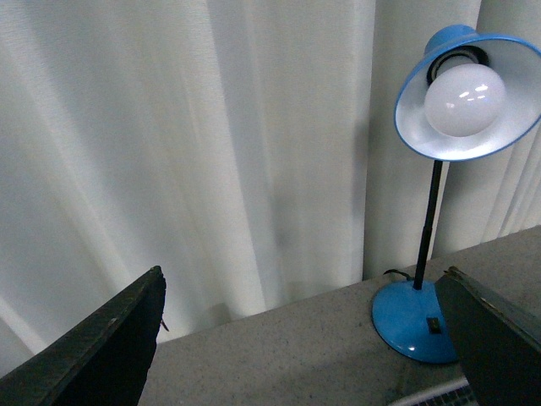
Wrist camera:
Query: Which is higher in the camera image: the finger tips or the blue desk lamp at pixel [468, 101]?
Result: The blue desk lamp at pixel [468, 101].
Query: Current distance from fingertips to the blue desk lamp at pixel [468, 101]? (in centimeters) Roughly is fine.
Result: Around 25 cm.
